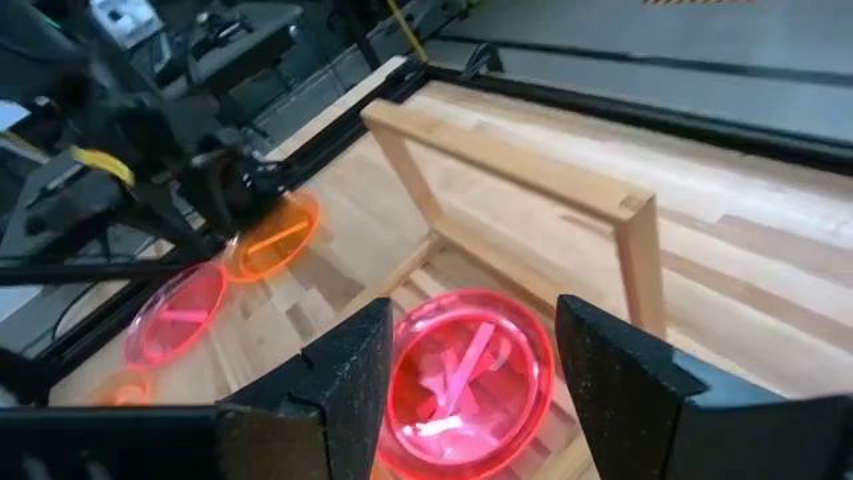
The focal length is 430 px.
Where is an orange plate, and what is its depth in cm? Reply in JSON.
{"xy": [268, 247], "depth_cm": 61.0}
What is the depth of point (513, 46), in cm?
267.0
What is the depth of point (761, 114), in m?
1.54
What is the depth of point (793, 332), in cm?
28.2
